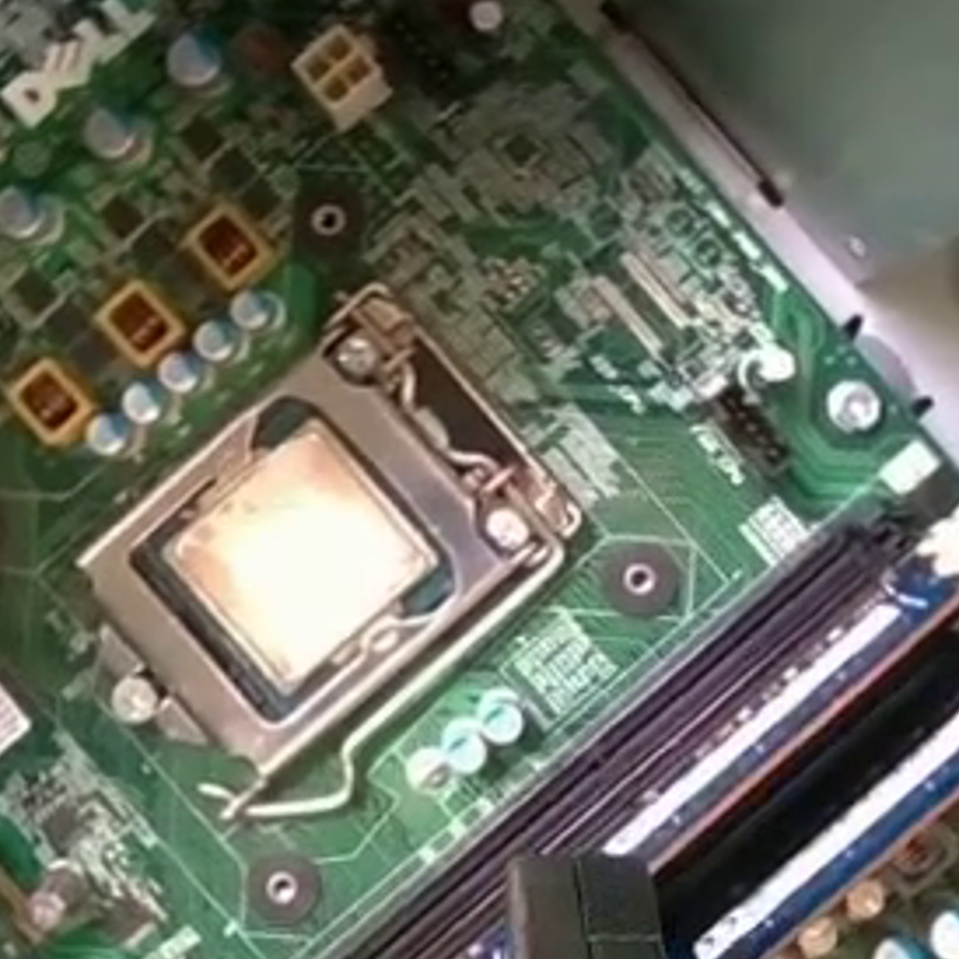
Q: If the motherboard near <162, 453> were pushed sideways toward the image's middle, would it go right or left?
A: right
Q: Which way, left or right, is the wrong direction to pan the camera to centre the motherboard near <162, 453>?
A: right
